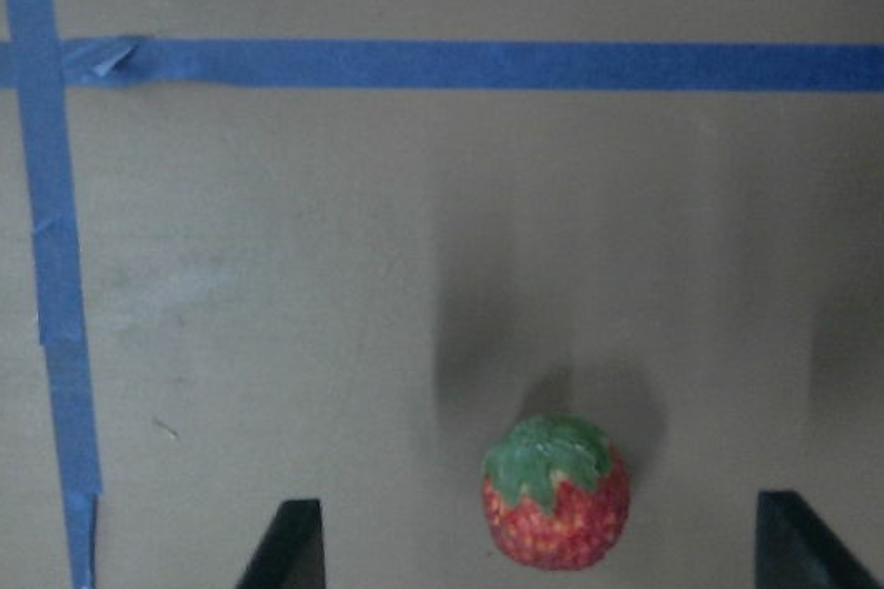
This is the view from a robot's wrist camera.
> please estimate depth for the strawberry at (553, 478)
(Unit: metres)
approx. 0.155 metres
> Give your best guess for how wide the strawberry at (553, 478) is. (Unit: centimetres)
approx. 3.0 centimetres
